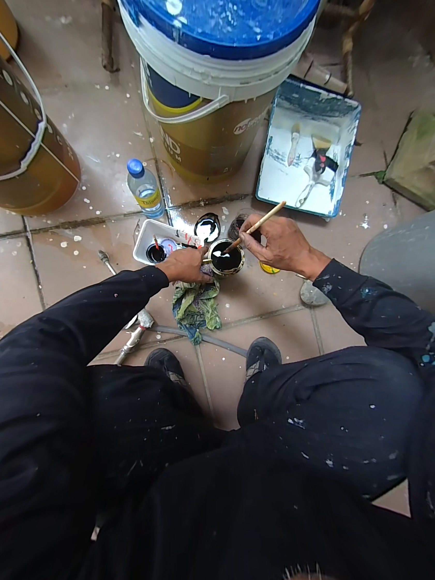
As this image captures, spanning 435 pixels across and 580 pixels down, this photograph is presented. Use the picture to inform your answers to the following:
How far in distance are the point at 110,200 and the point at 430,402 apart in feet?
2.58

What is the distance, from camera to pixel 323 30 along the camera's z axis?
0.68m

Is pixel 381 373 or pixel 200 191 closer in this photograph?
pixel 381 373

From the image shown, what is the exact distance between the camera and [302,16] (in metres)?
0.28

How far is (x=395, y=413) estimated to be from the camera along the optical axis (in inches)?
9.25

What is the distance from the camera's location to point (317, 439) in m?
0.29

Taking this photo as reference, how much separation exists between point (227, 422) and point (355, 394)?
1.622 ft

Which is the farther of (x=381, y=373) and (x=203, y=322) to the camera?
(x=203, y=322)

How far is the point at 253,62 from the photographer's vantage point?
0.959 ft

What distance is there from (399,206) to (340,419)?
0.81 metres

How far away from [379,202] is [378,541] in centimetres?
86.0

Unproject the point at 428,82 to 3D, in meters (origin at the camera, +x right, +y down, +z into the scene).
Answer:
(0.785, -0.772, 0.742)

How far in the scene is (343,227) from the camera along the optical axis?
0.69 m

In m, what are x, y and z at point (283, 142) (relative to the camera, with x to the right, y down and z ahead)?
(0.217, -0.482, 0.652)

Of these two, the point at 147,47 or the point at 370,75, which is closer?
the point at 147,47

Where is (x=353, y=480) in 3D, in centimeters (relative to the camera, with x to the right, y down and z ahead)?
(18.9, 26.3, 27.6)

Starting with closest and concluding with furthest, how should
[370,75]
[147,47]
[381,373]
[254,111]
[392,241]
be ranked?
[381,373] → [147,47] → [254,111] → [392,241] → [370,75]

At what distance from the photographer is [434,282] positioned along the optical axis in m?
0.47

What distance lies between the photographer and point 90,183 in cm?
59.8

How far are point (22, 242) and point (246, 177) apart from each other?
2.314ft

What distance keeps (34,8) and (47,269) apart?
2.459 feet

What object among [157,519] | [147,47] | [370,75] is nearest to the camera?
[157,519]

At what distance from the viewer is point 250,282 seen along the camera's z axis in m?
0.66
